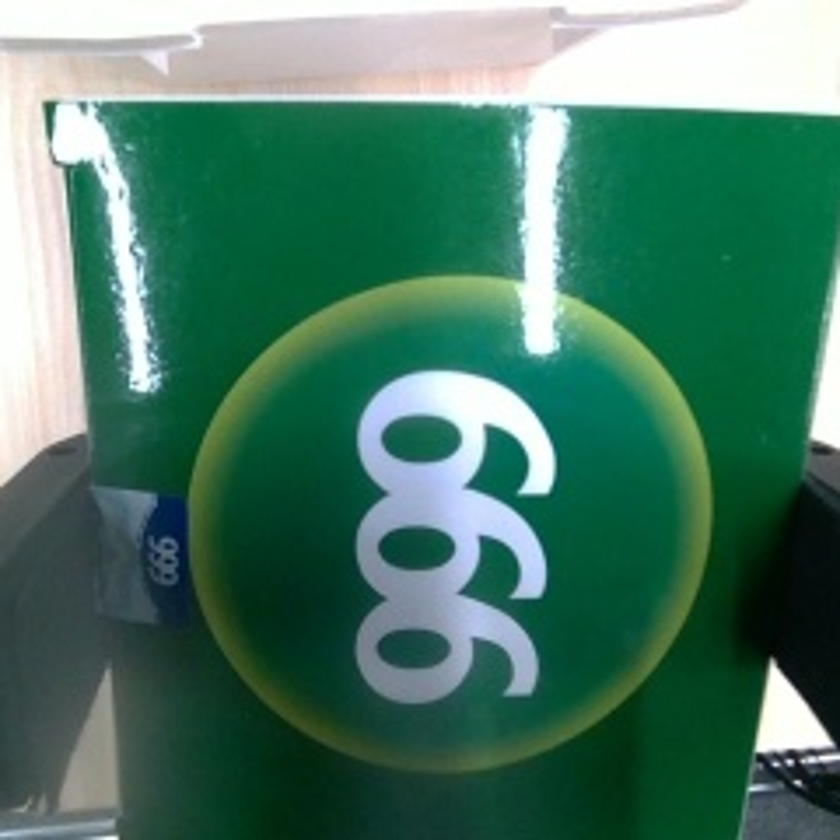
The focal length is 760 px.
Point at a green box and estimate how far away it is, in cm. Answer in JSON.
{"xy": [460, 509], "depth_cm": 7.7}
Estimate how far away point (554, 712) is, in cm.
8.3
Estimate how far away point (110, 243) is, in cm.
7.3
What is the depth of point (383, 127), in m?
0.069
